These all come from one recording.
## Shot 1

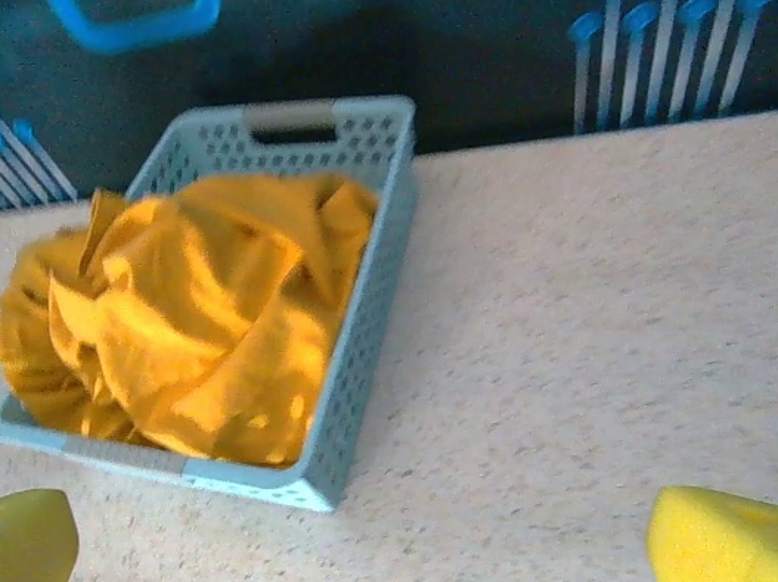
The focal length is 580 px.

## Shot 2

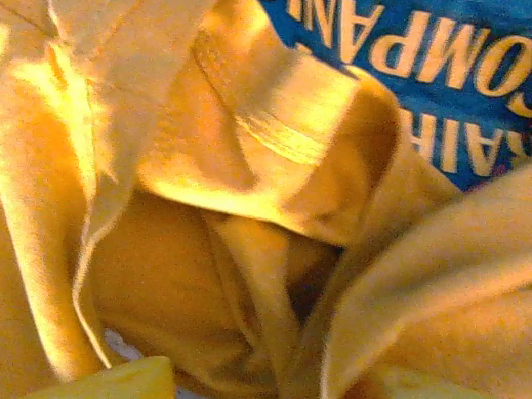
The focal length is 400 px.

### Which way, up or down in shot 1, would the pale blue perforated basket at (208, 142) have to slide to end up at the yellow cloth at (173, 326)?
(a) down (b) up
a

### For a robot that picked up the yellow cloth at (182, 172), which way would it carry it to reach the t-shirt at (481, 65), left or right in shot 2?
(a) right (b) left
a

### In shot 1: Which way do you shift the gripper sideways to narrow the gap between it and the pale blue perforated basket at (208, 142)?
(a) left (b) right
a

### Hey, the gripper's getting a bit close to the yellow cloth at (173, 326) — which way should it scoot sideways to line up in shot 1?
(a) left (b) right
a

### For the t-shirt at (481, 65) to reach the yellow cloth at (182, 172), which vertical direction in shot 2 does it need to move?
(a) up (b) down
b

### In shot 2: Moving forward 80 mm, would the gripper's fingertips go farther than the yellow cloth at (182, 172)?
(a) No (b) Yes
b

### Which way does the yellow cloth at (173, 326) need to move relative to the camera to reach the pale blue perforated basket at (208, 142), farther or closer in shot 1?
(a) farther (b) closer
a

